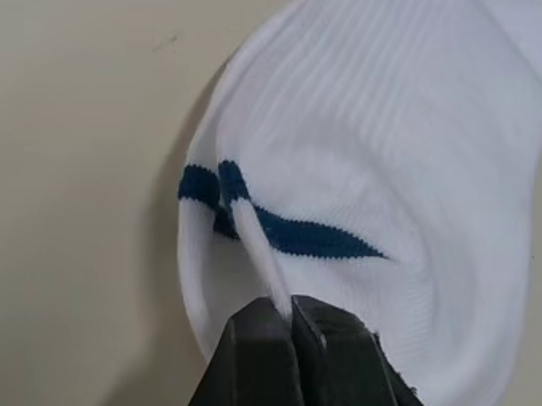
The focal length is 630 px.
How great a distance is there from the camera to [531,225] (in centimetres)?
16.9

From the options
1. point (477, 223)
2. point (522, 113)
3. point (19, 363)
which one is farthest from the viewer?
point (522, 113)

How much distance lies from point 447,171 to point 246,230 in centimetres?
6.5

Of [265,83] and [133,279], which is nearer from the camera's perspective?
[133,279]

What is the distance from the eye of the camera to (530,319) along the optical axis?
152mm

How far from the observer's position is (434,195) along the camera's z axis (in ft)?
0.474

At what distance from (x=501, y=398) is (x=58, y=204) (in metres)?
0.098

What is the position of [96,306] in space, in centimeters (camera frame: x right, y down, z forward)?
(-3.0, 1.8, 10.6)

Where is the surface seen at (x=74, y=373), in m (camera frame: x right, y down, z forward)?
(-0.032, 0.028, 0.099)

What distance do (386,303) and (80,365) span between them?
0.056 metres

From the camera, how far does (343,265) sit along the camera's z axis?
0.117m

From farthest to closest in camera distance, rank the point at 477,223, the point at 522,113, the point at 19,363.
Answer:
the point at 522,113, the point at 477,223, the point at 19,363

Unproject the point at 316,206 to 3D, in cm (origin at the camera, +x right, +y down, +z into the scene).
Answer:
(0.9, 0.1, 12.1)

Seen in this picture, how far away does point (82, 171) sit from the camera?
0.120 m

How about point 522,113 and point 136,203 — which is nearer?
point 136,203

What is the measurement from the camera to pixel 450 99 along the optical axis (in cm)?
17.0

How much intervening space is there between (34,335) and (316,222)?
0.178ft

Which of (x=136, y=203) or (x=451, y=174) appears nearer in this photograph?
(x=136, y=203)

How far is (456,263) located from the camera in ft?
0.449

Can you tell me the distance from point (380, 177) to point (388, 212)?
0.034 feet

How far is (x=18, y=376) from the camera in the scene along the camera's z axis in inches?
3.76

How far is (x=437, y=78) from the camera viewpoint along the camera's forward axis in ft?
0.564

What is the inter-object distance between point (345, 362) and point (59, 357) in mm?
51
